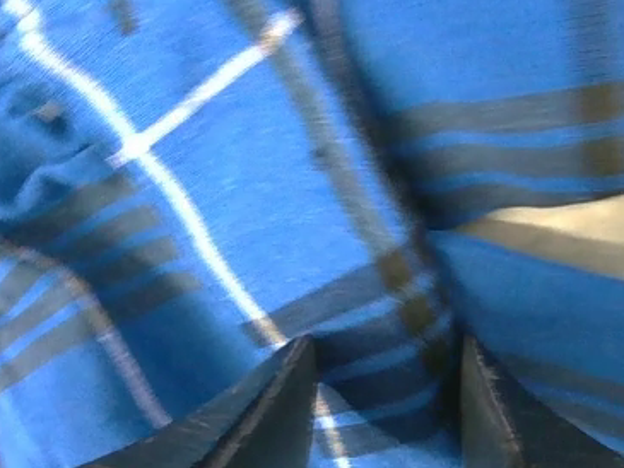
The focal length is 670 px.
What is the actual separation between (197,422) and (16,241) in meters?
0.092

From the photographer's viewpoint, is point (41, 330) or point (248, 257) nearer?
point (248, 257)

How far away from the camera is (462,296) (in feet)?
0.435

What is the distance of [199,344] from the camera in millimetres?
162

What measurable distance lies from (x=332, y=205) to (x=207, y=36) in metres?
0.039

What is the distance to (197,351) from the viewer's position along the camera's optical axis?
16.2cm

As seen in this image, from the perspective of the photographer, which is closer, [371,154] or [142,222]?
[371,154]

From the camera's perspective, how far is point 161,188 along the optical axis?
143mm

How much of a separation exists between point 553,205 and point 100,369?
0.345ft

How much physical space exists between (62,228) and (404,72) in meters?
0.091

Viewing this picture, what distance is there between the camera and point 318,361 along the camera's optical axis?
0.469 ft

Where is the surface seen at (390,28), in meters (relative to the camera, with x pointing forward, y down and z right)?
(0.121, -0.037, 0.014)

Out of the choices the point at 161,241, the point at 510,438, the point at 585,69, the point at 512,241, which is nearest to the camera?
the point at 510,438

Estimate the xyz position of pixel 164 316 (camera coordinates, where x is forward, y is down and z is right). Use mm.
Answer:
(163, 20, -34)

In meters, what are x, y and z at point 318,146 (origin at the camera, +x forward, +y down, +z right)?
(0.127, -0.016, 0.002)

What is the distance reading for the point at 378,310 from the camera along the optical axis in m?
0.131

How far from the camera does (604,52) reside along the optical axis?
0.105m

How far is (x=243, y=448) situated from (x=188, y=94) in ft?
0.236

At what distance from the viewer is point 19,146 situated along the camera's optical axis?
0.158m

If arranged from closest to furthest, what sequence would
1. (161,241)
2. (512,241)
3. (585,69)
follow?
(585,69) → (512,241) → (161,241)

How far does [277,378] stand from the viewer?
117 millimetres

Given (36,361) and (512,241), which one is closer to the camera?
(512,241)

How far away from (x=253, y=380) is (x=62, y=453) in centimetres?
6.5
